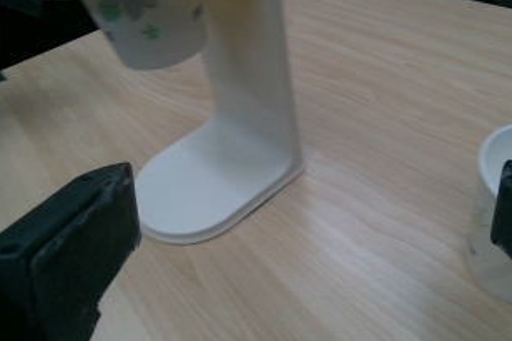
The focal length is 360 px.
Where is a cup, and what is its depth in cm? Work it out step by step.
Position in the image: (147, 15)
Edge pixels: (106, 37), (201, 12)
Size in the image = √((201 - 106)² + (37 - 12)²) = 98 px
Real size ≈ 4.9 cm
Distance from the camera = focal length · real size / size in the image = 360 · 4.9 / 98 = 18.0 cm
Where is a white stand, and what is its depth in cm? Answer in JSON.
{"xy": [210, 178], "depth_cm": 28.1}
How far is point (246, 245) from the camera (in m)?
0.247
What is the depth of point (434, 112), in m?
0.325
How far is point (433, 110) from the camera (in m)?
0.326
